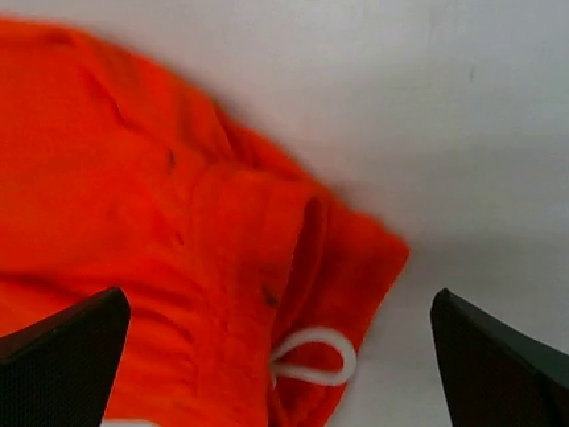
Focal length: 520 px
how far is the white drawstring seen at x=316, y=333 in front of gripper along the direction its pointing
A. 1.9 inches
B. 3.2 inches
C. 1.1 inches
A.
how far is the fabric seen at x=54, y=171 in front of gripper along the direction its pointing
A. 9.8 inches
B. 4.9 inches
B.
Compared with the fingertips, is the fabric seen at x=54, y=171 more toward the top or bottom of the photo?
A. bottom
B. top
B.
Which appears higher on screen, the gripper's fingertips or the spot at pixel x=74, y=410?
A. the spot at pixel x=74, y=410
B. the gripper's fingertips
B.
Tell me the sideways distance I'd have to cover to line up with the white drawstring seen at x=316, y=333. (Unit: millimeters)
14 millimeters right
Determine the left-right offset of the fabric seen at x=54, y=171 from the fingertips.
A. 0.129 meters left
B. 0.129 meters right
A.
